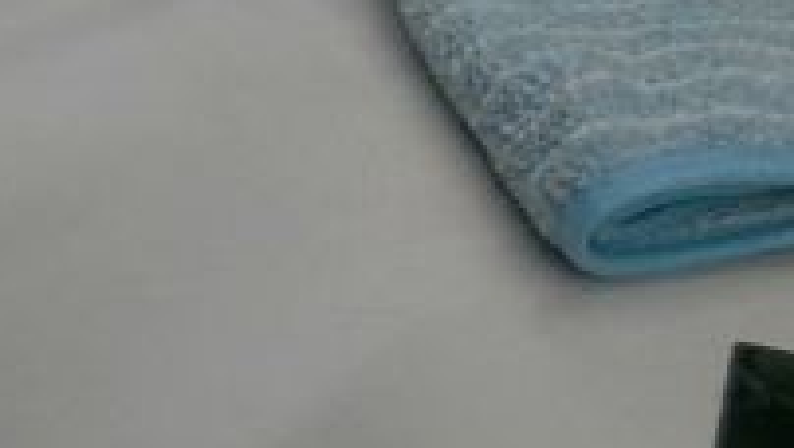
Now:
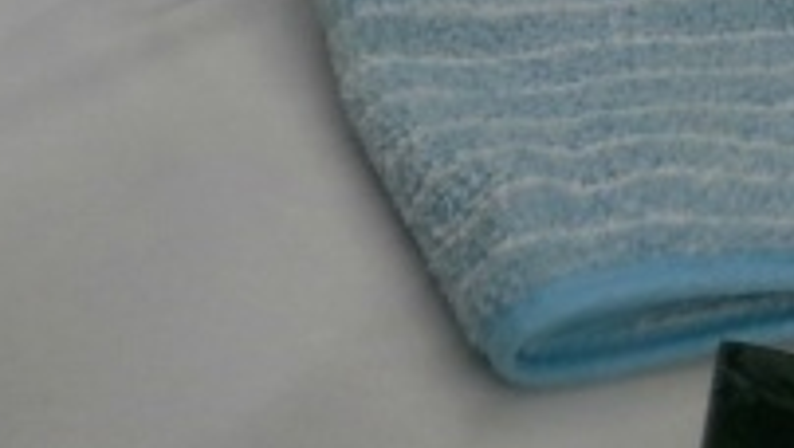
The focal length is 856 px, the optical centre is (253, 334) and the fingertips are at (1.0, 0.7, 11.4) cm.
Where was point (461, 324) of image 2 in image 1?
[531, 216]
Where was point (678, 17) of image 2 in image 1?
out of view
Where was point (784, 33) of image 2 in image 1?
out of view
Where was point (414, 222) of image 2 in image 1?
[481, 123]
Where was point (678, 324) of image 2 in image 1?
[737, 222]
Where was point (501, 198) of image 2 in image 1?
[571, 90]
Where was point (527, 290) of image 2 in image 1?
[602, 171]
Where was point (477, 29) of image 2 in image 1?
out of view
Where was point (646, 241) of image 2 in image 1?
[713, 131]
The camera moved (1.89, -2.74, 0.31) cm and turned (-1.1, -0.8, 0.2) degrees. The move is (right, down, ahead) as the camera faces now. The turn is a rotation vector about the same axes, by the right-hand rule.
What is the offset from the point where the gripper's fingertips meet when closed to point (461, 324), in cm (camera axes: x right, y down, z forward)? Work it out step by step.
Same point in image 1: (531, 216)
Lens distortion: small
Without the rotation = (531, 216) rotated by (1.1, 0.8, -0.2) degrees = (545, 198)
Parallax in y = 198 - 324 = -126 px
Pixels from centre = 198 - 334 = -136 px
Depth = (focal length · move down - pixels from centre · move ahead) / parallax = (856 · (-2.74) - (-136) · 0.31) / (-126) = (-2345.44 - (-42.16)) / (-126) = -2303.28 / (-126) = 18.3 cm
Right of the camera = (x - centre x) · depth / focal length = (461 - 253) · 18.3 / 856 = 4.4 cm
Down from the camera = (y - centre y) · depth / focal length = (324 - 334) · 18.3 / 856 = -0.2 cm
Offset = (right, down, depth) - fingertips = (4.4, -0.2, 18.3) - (1.0, 0.7, 11.4) = (3.4, -0.9, 6.9) cm
Would the fingertips close on that exact spot? no
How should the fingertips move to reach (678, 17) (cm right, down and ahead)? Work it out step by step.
Same point in image 1: out of view, so can't triangulate
Depth by eye ≈ 22.6 cm
Right of the camera ≈ 11.3 cm
Down from the camera ≈ -8.5 cm
Offset = (right, down, depth) - fingertips = (11.3, -8.5, 22.6) - (1.0, 0.7, 11.4) = (10.3, -9.2, 11.2) cm
Would the fingertips close on that exact spot? no
